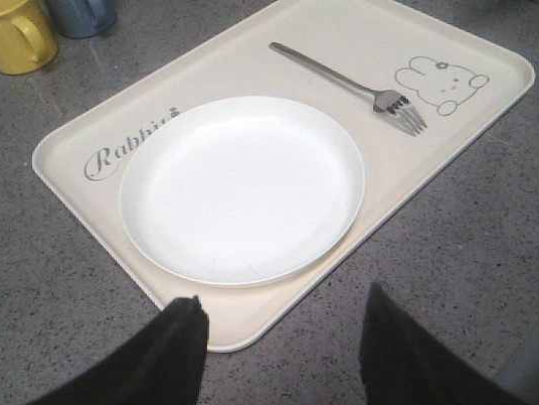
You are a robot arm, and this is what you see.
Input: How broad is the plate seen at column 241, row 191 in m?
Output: 0.180 metres
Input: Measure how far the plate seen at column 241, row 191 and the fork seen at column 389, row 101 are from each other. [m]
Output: 0.157 metres
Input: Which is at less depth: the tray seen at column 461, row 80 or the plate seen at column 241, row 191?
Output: the plate
